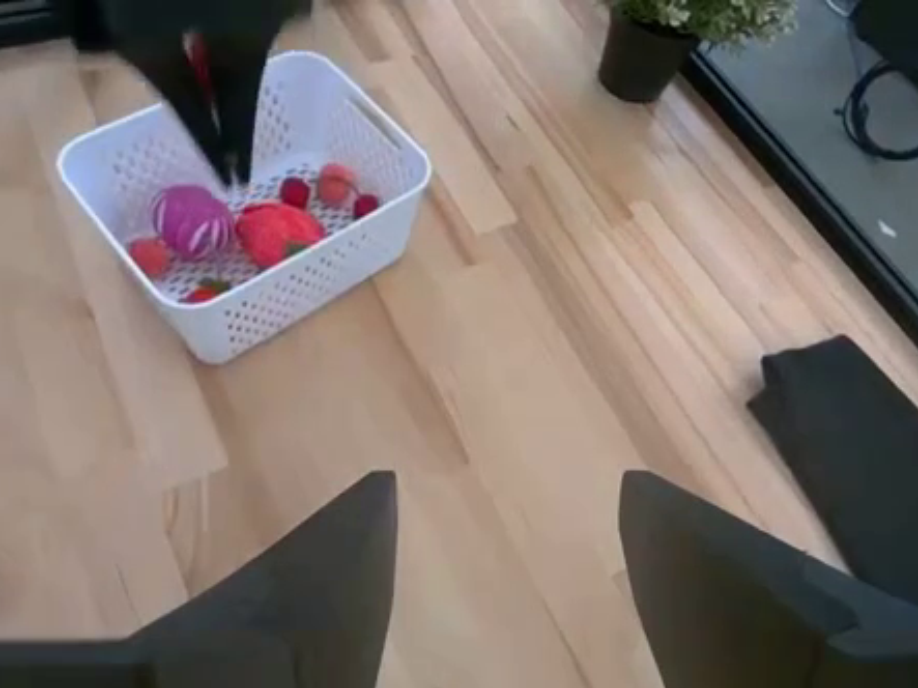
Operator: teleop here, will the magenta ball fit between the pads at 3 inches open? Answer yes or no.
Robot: Yes
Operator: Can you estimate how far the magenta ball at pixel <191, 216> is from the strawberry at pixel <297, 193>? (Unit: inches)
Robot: ~3.4 inches
